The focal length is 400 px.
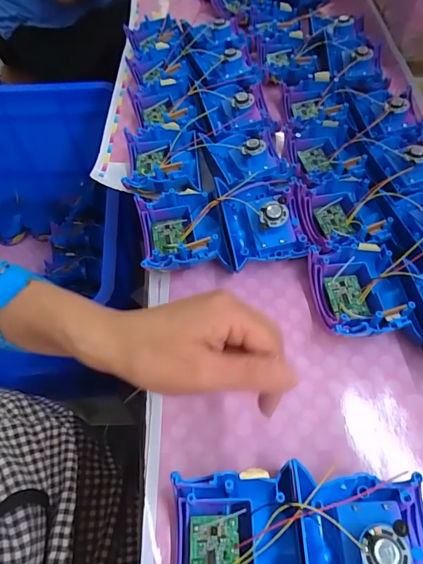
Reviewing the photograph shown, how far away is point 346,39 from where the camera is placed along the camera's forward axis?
1.754 ft

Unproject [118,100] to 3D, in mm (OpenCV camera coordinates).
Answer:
(-125, -246, 534)

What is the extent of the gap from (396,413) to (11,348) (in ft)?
0.955

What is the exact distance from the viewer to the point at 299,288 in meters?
0.367

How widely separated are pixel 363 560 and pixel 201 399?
14.2cm

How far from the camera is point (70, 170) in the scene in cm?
84.9

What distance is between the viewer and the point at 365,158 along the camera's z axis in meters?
0.407

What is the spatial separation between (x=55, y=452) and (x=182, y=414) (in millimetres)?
218

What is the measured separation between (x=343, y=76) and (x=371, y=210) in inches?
8.24

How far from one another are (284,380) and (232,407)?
88 millimetres

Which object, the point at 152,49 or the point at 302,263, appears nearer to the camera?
the point at 302,263

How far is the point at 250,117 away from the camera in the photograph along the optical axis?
1.506 feet

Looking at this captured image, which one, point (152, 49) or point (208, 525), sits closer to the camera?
point (208, 525)

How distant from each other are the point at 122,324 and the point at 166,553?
0.150 m

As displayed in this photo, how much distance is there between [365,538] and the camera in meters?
0.233

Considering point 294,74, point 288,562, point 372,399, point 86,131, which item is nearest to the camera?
point 288,562

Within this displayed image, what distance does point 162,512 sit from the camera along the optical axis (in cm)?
27.7

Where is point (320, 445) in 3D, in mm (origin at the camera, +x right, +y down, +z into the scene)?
(80, 120, 298)

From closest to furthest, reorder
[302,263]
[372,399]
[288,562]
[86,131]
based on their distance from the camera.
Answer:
[288,562] → [372,399] → [302,263] → [86,131]

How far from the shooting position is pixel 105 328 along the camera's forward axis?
0.245 m

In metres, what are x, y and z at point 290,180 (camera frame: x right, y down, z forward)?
(0.078, -0.100, 0.387)

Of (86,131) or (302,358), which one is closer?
(302,358)

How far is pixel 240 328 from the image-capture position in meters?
0.238
